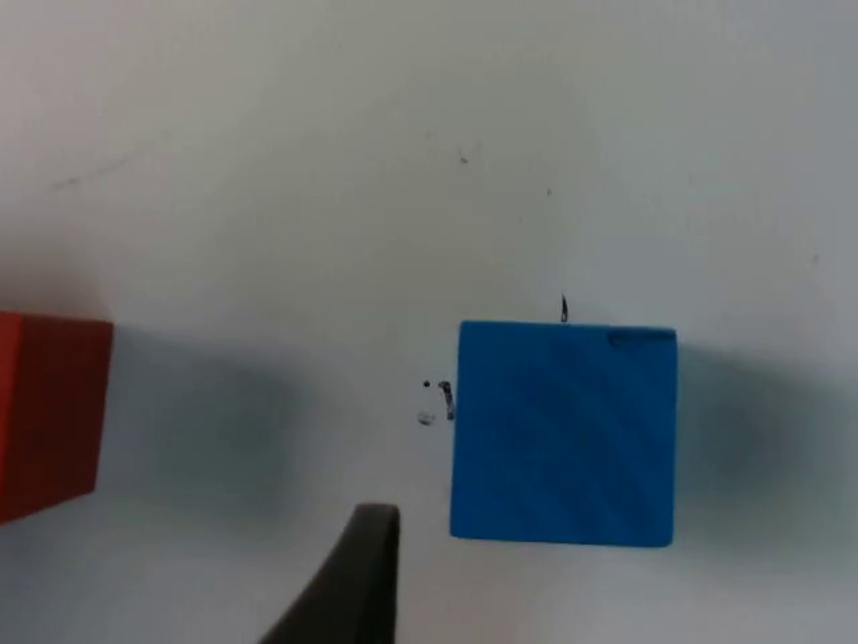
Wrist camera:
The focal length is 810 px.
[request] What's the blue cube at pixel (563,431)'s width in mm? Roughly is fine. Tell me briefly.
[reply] Probably around 49 mm.
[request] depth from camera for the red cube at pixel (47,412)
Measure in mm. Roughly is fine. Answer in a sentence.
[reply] The red cube at pixel (47,412) sits about 208 mm away.
